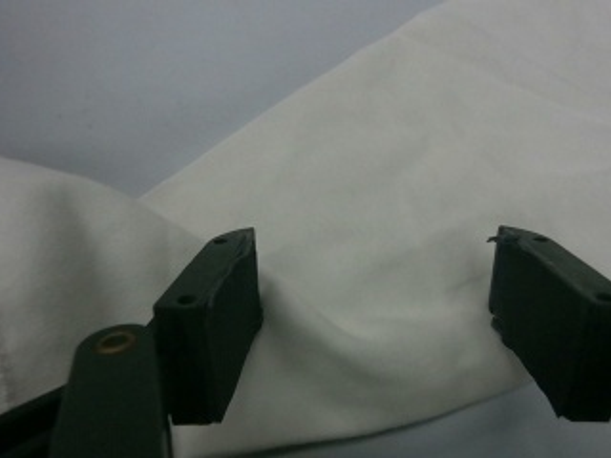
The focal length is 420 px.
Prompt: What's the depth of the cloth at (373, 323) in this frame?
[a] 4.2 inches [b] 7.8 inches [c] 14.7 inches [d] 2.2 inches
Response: a

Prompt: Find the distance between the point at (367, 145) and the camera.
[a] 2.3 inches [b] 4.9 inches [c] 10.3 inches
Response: b

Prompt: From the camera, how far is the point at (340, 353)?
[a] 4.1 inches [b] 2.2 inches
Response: a

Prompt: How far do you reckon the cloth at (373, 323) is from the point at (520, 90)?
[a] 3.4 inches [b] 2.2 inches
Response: a

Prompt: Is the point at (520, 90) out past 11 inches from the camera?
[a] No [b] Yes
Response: a

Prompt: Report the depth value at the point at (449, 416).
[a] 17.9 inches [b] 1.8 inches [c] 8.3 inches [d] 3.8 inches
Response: d

